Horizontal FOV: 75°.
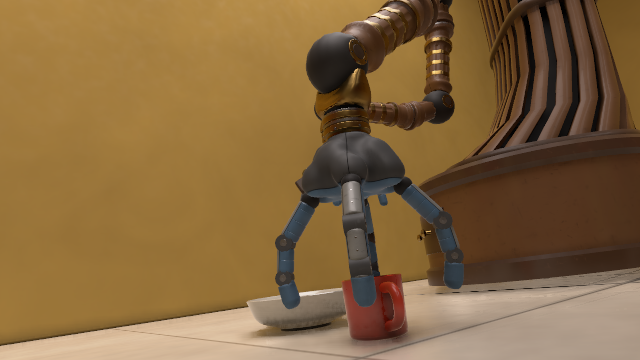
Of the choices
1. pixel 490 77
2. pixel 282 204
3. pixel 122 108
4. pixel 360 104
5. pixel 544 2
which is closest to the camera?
pixel 360 104

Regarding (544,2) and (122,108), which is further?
(122,108)

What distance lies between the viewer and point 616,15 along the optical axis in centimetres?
336.4

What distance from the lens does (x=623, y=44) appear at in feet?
10.885

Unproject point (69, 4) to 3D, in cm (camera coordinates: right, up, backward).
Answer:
(-88.7, 62.2, -148.4)

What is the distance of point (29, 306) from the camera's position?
3.942 feet

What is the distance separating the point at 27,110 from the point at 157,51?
1.666 ft

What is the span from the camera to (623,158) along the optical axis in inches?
32.87

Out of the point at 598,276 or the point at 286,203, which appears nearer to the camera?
the point at 598,276

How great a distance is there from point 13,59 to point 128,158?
0.456 meters

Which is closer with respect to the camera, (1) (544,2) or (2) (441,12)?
(1) (544,2)

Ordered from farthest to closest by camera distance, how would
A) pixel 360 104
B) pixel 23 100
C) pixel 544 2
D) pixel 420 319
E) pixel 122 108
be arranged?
1. pixel 122 108
2. pixel 23 100
3. pixel 544 2
4. pixel 420 319
5. pixel 360 104

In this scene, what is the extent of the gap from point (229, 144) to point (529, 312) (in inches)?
54.46

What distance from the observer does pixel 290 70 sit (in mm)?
1999

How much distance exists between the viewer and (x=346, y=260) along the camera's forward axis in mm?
1899

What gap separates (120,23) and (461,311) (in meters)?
1.565

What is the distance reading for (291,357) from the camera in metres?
0.411

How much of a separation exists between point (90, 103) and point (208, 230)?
0.598 m

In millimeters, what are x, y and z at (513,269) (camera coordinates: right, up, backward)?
(387, -179, -838)

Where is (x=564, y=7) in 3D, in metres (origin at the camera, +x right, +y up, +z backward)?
(0.598, 0.422, -1.024)

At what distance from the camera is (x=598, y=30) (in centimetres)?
99.1

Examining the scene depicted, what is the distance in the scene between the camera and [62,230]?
4.252ft

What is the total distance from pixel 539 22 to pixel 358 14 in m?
1.529
